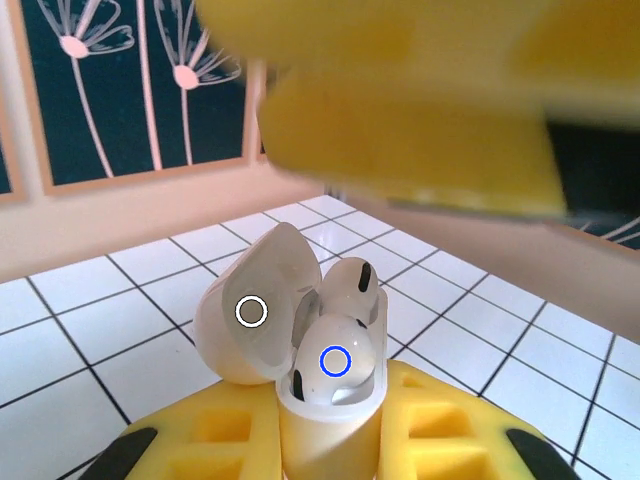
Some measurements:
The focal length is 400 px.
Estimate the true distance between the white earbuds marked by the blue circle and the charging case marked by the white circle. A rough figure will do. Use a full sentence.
From the white earbuds marked by the blue circle to the charging case marked by the white circle it is 2 cm.
